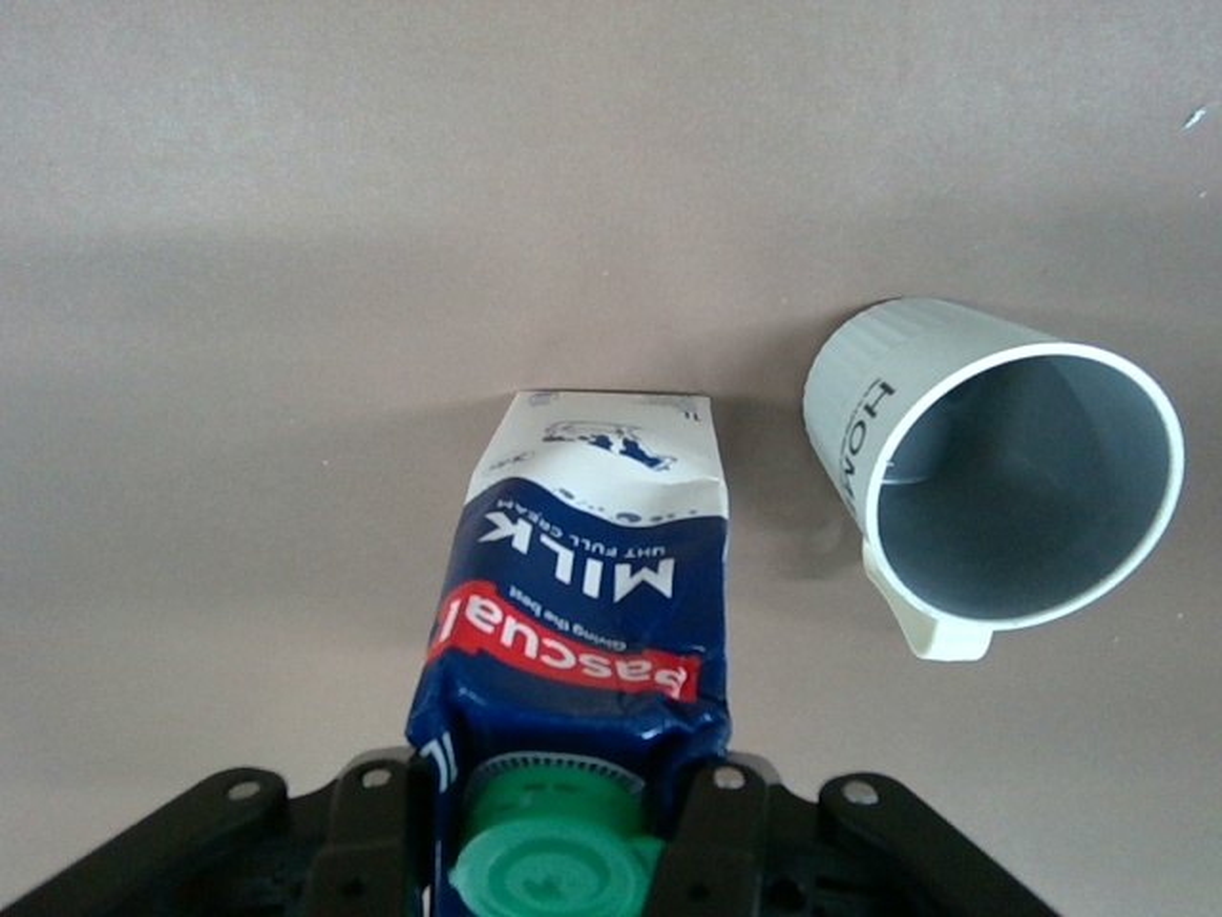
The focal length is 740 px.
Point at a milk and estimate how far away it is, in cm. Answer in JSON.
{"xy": [583, 612], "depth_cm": 14.3}
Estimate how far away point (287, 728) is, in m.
0.35
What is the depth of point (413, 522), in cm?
30.6
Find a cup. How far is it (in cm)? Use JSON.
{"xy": [993, 478], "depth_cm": 26.4}
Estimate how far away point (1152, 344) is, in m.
0.27
